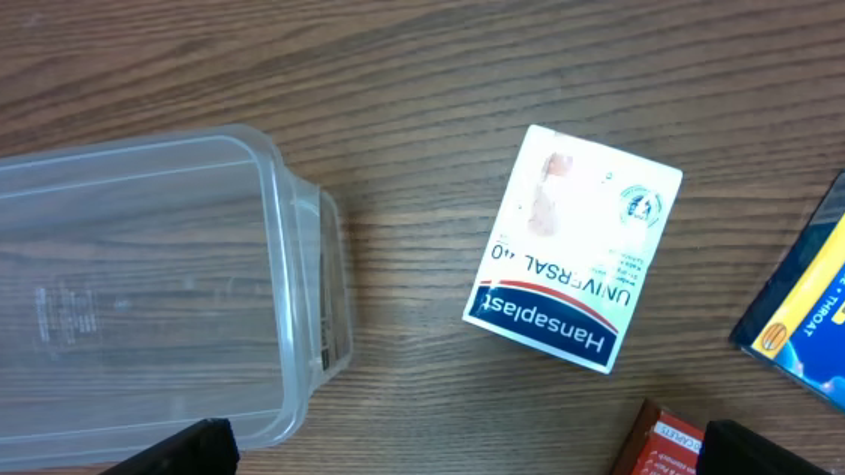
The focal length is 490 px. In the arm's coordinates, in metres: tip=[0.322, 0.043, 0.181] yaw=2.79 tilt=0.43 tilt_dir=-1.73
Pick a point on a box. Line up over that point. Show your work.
Box: at (844, 320)
Where the gripper would land: (488, 333)
Error right in the image ≈ 0.173 m
Error up in the image ≈ 0.008 m
Image right, in the arm's axes = (cos(yaw), sin(yaw)) = (cos(2.79), sin(2.79)) = (-0.939, 0.344)
Image up, in the arm's axes = (-sin(yaw), cos(yaw)) = (-0.344, -0.939)
Move = error right × image right + error up × image up = 0.173 × (-0.939, 0.344) + 0.008 × (-0.344, -0.939) = (-0.165, 0.052) m
Goal = tip + move = (0.322, 0.043) + (-0.165, 0.052) = (0.157, 0.095) m
Distance to move = √((-0.165)² + 0.052²) = 0.173 m
Lined up already (within 0.02 m)? 0.173 ≥ 0.02, so no
